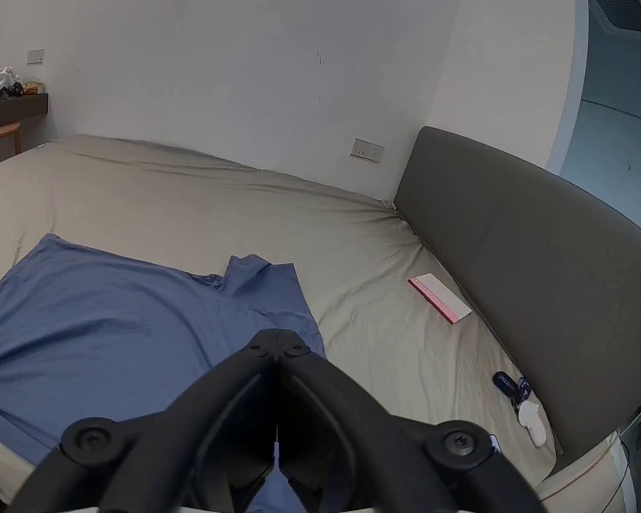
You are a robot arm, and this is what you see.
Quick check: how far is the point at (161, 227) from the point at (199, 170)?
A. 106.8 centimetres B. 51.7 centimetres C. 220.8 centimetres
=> B
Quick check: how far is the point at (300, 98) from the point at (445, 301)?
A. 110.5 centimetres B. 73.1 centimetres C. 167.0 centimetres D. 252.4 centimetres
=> A
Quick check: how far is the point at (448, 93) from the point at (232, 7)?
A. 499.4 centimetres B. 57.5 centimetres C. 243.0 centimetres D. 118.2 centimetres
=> D
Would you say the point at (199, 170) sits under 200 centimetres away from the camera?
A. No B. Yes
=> B
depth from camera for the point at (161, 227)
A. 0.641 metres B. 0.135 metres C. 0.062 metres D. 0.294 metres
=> A
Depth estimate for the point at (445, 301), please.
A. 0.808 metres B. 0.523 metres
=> A
